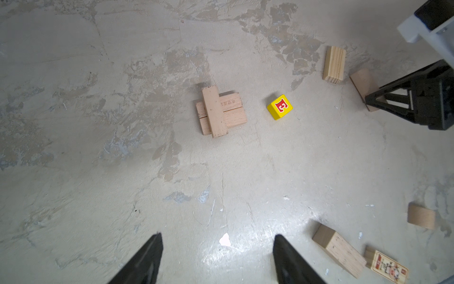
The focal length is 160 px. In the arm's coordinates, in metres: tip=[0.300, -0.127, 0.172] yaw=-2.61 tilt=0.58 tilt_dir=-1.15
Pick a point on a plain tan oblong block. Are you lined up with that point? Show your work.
Plain tan oblong block: at (338, 249)
Going straight down, the gripper lands at: (209, 183)
Offset right in the image: about 0.186 m
Offset up in the image: about -0.085 m
Image right, in the arm's axes = (cos(yaw), sin(yaw)) = (cos(-2.61), sin(-2.61)) = (-0.862, -0.507)
Image up, in the arm's axes = (-sin(yaw), cos(yaw)) = (0.507, -0.862)
Move = offset right * image right + offset up * image up = 0.186 * (-0.862, -0.507) + (-0.085) * (0.507, -0.862) = (-0.203, -0.021) m
Goal = tip + move = (0.300, -0.127) + (-0.203, -0.021) = (0.097, -0.148) m
Length of the move = sqrt((-0.203)^2 + (-0.021)^2) = 0.204 m
Lined up (within 0.02 m)? 0.204 >= 0.02, so no
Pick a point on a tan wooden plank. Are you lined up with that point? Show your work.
Tan wooden plank: at (210, 92)
Going straight down, the gripper lands at: (209, 183)
Offset right in the image: about 0.001 m
Offset up in the image: about 0.134 m
Image right, in the arm's axes = (cos(yaw), sin(yaw)) = (cos(-2.61), sin(-2.61)) = (-0.862, -0.507)
Image up, in the arm's axes = (-sin(yaw), cos(yaw)) = (0.507, -0.862)
Move = offset right * image right + offset up * image up = 0.001 * (-0.862, -0.507) + 0.134 * (0.507, -0.862) = (0.067, -0.116) m
Goal = tip + move = (0.300, -0.127) + (0.067, -0.116) = (0.367, -0.243) m
Length of the move = sqrt(0.067^2 + (-0.116)^2) = 0.134 m
Lined up (within 0.02 m)? 0.134 >= 0.02, so no
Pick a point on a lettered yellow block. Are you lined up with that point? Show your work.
Lettered yellow block: at (279, 108)
Going straight down, the gripper lands at: (209, 183)
Offset right in the image: about 0.116 m
Offset up in the image: about 0.115 m
Image right, in the arm's axes = (cos(yaw), sin(yaw)) = (cos(-2.61), sin(-2.61)) = (-0.862, -0.507)
Image up, in the arm's axes = (-sin(yaw), cos(yaw)) = (0.507, -0.862)
Move = offset right * image right + offset up * image up = 0.116 * (-0.862, -0.507) + 0.115 * (0.507, -0.862) = (-0.042, -0.158) m
Goal = tip + move = (0.300, -0.127) + (-0.042, -0.158) = (0.258, -0.285) m
Length of the move = sqrt((-0.042)^2 + (-0.158)^2) = 0.163 m
Lined up (within 0.02 m)? 0.163 >= 0.02, so no
